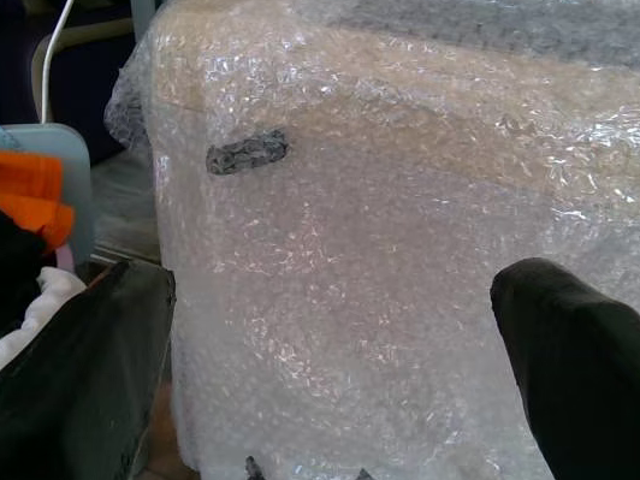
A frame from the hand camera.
Tell me if the spot at x=292, y=117 is nearer to the camera than 7 in. Yes or no? No.
Quick one: depth of the spot at x=544, y=187? Report lengths in inches. Tell me briefly. About 8.5 in from the camera.
Is the spot at x=462, y=188 further back in the scene than the spot at x=128, y=99? Yes or no? No.
Estimate how far from the lens the spot at x=154, y=344 is. Report lengths in inches. Tell me briefly. 3.6 in from the camera.
Looking at this photo, what's the depth of the spot at x=331, y=285? Report lengths in inches. Tell me briefly. 11.0 in.
